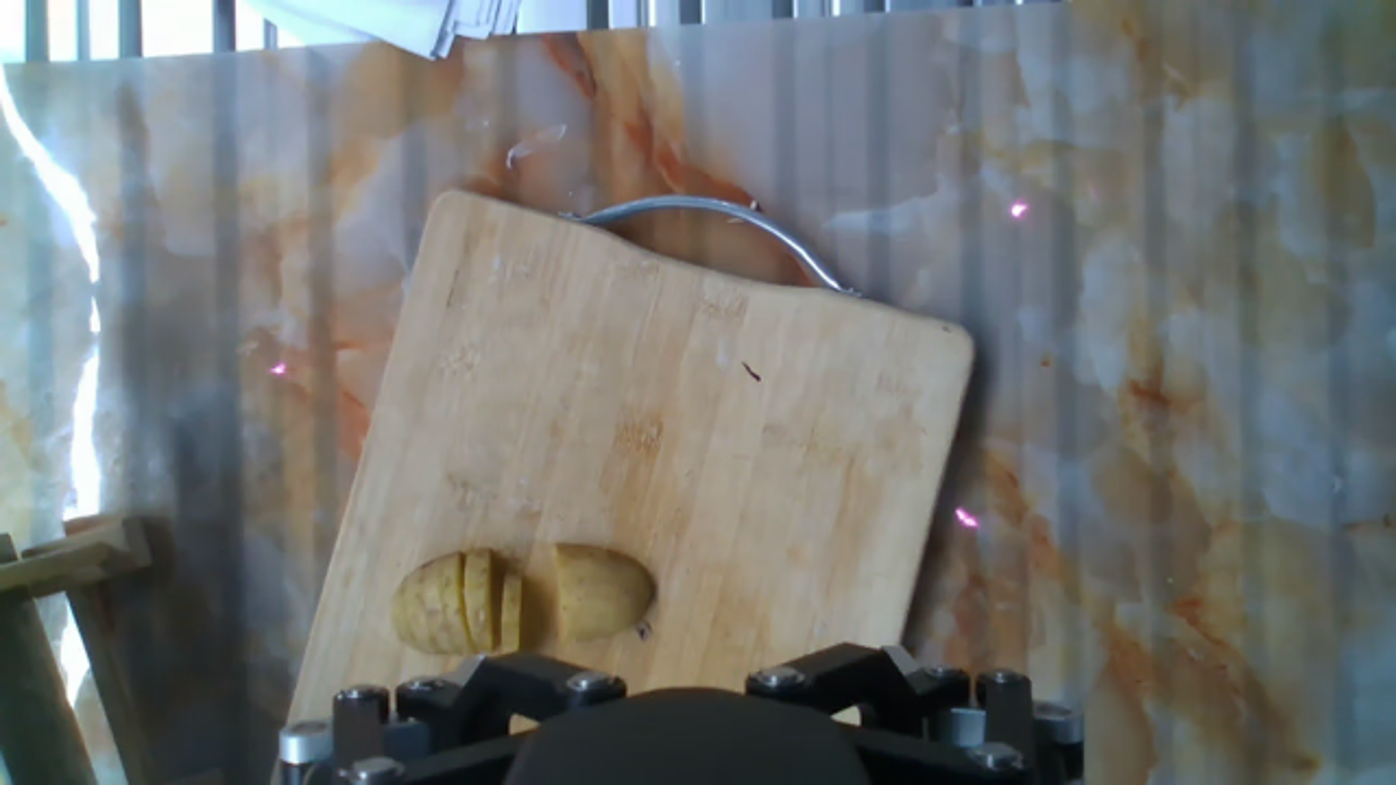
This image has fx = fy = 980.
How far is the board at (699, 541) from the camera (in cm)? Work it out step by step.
True span: about 23.1 cm
Edge pixels: (364, 451), (907, 597)
Span in pixels = sqrt((907 - 364)^2 + (597 - 451)^2) = 562 px
Distance from the camera = focal length * true span / span in pixels = 980 * 23.1 / 562 = 40.3 cm
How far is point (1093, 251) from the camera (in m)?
0.426
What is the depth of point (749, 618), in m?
0.405
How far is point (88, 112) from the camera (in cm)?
41.8
